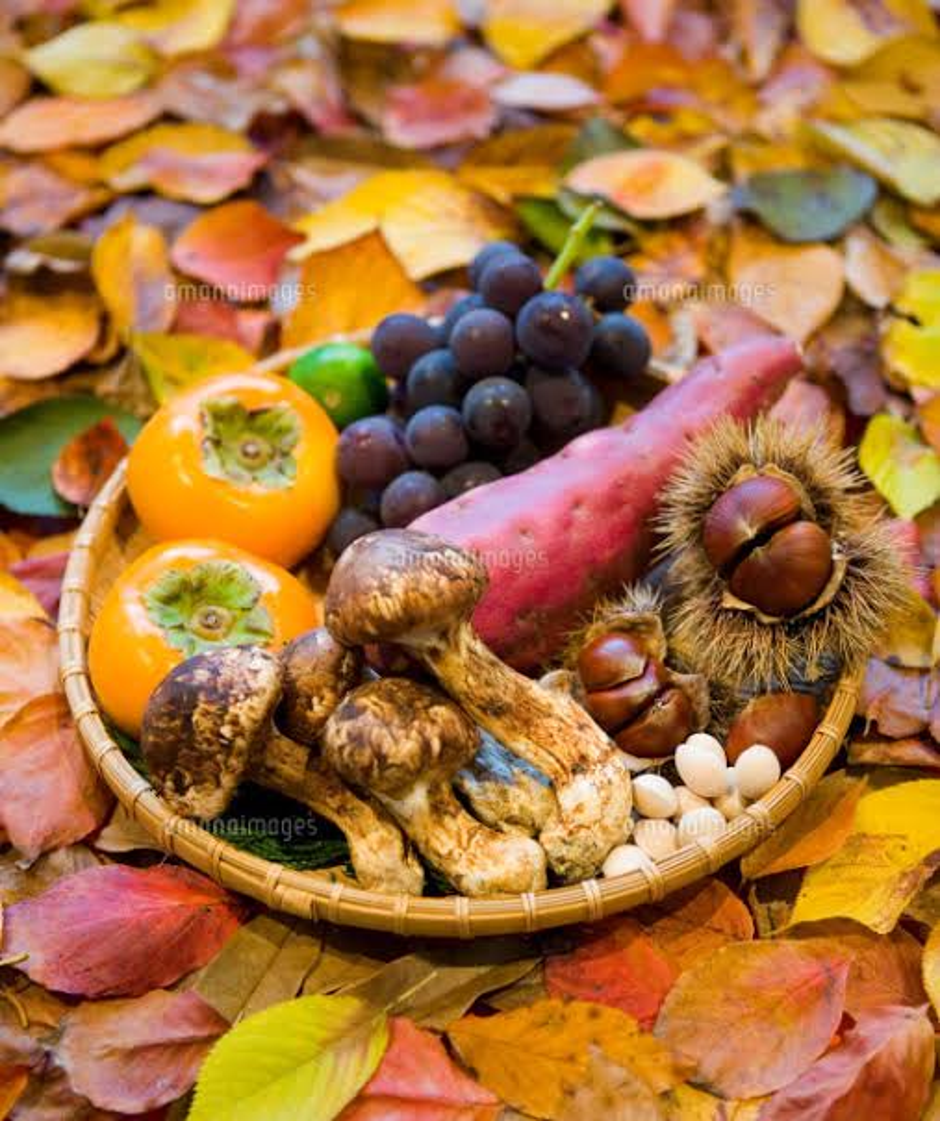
A string stretched from the mushroom cap at column 210, row 727 to the sweet potato at column 596, row 503 would measure 19 centimeters.
The physical length of the matsutake mushroom at column 484, row 686 comes to roughly 13 centimeters.
The longest measurement of the mushroom cap at column 210, row 727 is around 6 centimeters.
In reality, the sweet potato at column 596, row 503 is 5 centimeters wide.
The true length of the persimmon at column 188, row 617, not its pixel size, is 8 centimeters.
The estimated depth of the matsutake mushroom at column 484, row 686 from the camera is 65 centimeters.
